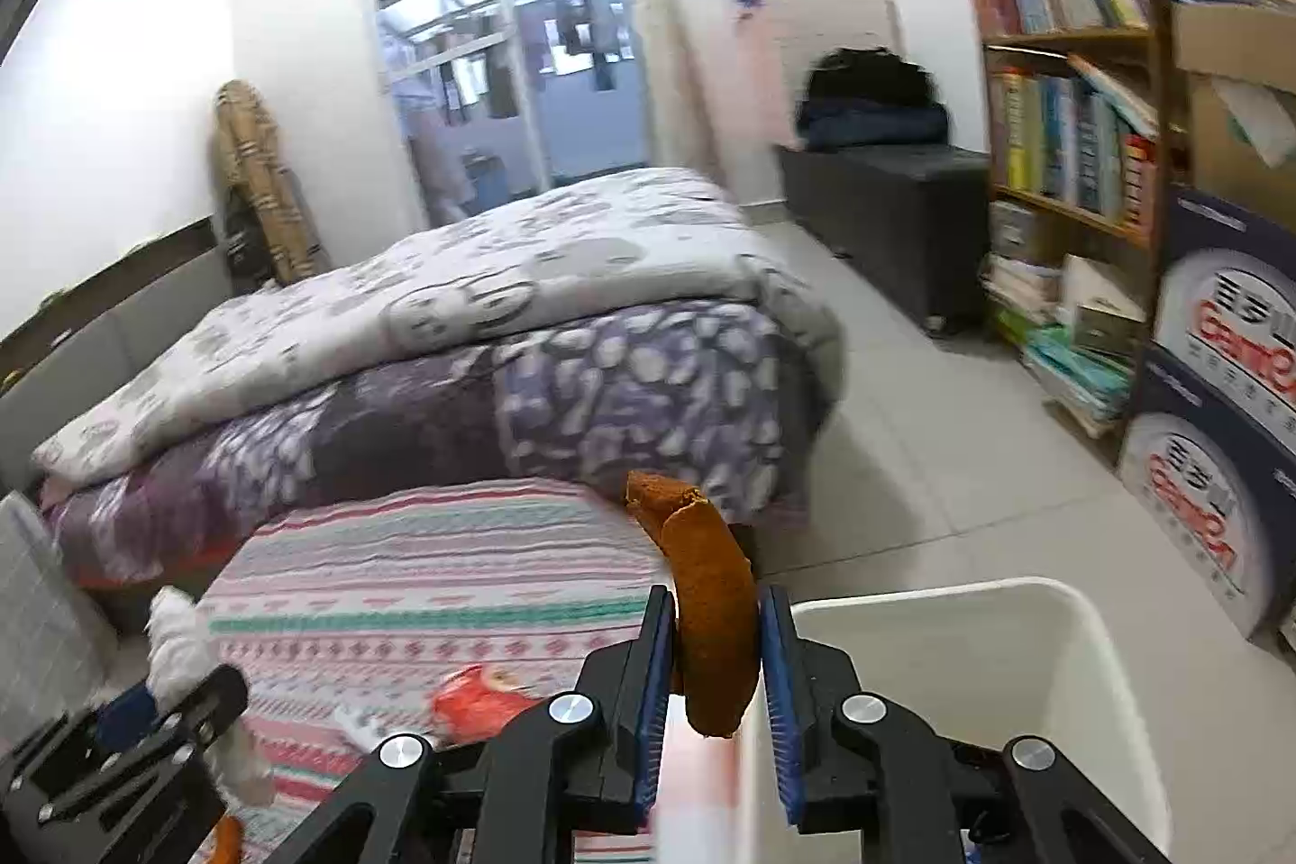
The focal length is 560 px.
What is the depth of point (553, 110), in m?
2.08
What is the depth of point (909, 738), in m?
0.07
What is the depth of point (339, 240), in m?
2.15
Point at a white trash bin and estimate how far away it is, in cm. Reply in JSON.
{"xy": [1064, 655], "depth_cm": 31.1}
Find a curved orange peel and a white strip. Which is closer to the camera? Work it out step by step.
Curved orange peel: at (713, 601), depth ~ 10.8 cm
White strip: at (361, 723), depth ~ 28.7 cm
Compare the depths: 10.8 < 28.7
Answer: curved orange peel
